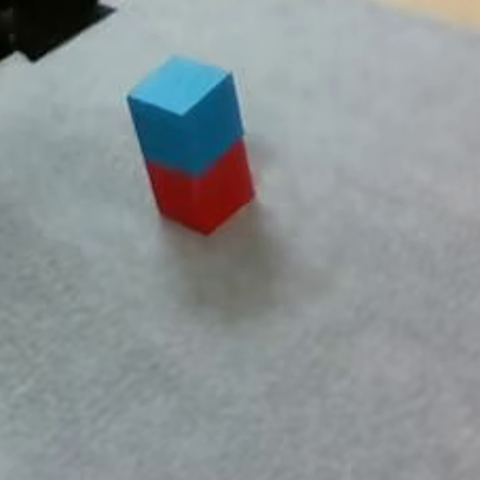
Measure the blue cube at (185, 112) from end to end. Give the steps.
Actual span ≈ 6.1 cm
Endpoints: (173, 57), (199, 173)
Span in pixels = √((199 − 173)² + (173 − 57)²) = 119 px
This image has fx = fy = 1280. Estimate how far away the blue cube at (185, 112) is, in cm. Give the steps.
Depth = focal length × actual span ÷ span in pixels = 1280 × 6.1 ÷ 119 = 65.6 cm
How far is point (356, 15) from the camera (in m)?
0.799
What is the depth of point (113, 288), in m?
0.657
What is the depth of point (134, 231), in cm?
69.0
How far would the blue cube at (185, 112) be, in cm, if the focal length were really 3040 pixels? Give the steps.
Depth = focal length × actual span ÷ span in pixels = 3040 × 6.1 ÷ 119 = 155.8 cm
